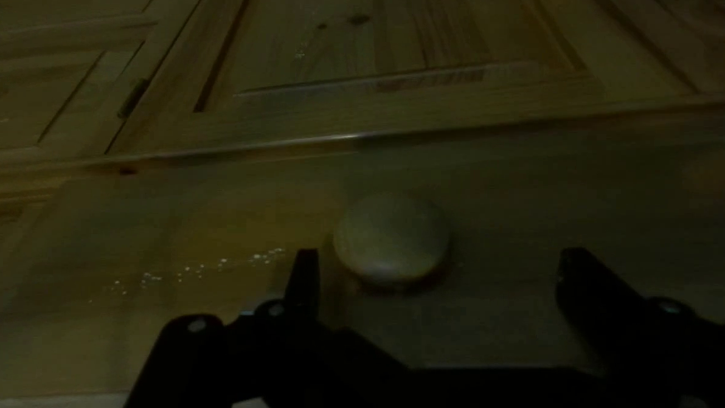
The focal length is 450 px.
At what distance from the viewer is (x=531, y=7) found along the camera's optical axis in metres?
0.382

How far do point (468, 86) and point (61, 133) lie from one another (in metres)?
0.291

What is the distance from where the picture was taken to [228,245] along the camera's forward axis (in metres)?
0.210

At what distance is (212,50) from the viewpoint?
39.2cm

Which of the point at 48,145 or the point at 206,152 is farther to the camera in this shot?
the point at 48,145

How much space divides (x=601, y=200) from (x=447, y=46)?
0.193m

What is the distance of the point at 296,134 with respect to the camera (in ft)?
0.921

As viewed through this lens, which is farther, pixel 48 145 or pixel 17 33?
pixel 17 33

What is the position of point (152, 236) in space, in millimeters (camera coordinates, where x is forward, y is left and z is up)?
(219, 104, -16)

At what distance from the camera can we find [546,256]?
18.7 centimetres

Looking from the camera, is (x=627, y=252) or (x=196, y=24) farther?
(x=196, y=24)

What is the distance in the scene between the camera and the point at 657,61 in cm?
30.3

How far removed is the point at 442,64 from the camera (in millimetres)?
331

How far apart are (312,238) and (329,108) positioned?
0.125m

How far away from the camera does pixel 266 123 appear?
11.70 inches

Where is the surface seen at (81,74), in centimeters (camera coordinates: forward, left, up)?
(38.6, 24.4, 11.3)

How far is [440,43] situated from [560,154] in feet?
0.535

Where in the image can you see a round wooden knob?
[393, 236]
